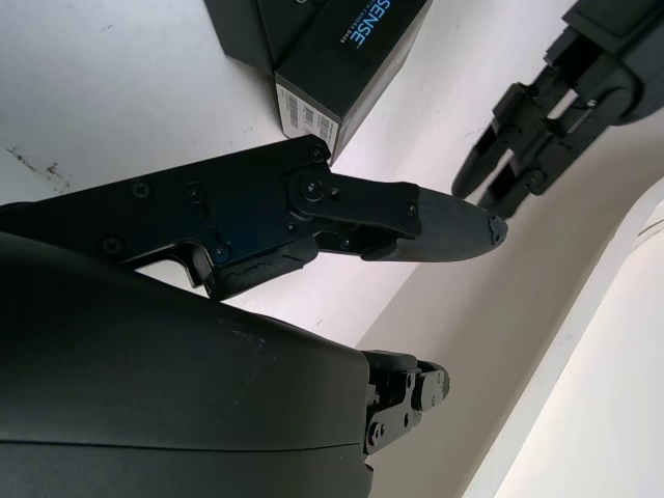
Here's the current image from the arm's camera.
[request] Is the surface at (146, 88) more in the foreground than the surface at (127, 249)?
[reply] No
[request] So is the surface at (530, 39) further from the camera than 40 in, would you say?
[reply] No
[request] Give the 3D distance separating the surface at (225, 26) and the surface at (127, 249). Tell me briefly.
[reply] Around 6.4 in, point to point.
[request] In this image, is the surface at (599, 336) over 70 in away from the camera?
[reply] No
[request] Which is further off, the surface at (354, 85) or the surface at (466, 76)? Tell me briefly.
[reply] The surface at (466, 76) is deeper.
[request] Quick one: depth of the surface at (225, 26)? Tell me briefly.
[reply] About 7.6 in.
[request] How far from the surface at (354, 85) is the surface at (146, 88)? Tell me briefly.
[reply] roughly 3.9 in
